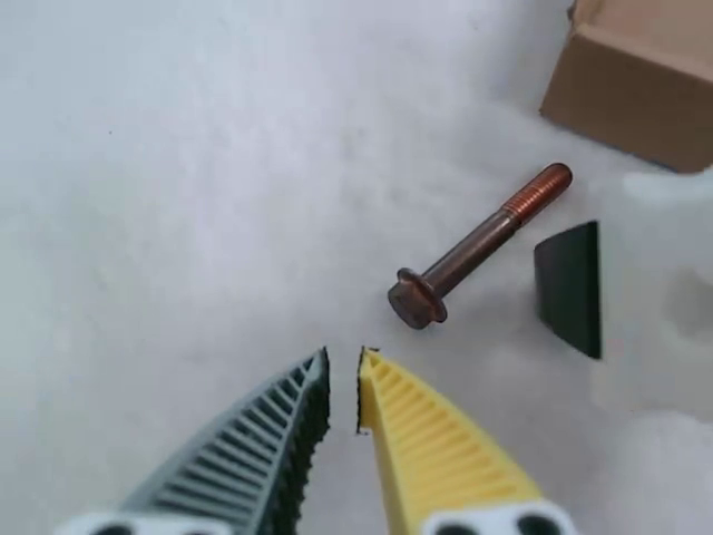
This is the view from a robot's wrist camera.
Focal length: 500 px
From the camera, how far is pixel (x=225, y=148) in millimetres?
180 millimeters.
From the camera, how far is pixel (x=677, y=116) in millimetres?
144 millimeters.
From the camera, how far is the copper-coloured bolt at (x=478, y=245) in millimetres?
155 millimeters.
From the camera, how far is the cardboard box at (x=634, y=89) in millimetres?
143 millimeters.
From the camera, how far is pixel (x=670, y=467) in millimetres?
141 millimeters.
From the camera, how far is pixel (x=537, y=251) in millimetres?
146 millimeters.
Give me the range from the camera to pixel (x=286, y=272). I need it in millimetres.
165 millimeters.
